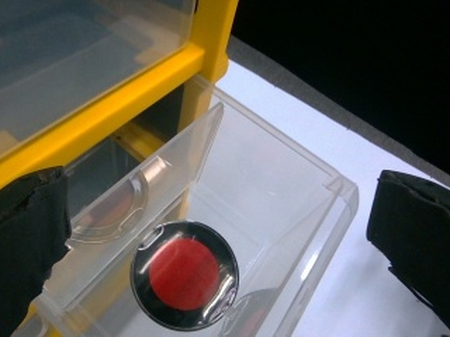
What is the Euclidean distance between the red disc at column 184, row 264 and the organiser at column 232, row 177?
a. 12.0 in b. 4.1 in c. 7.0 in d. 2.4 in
d
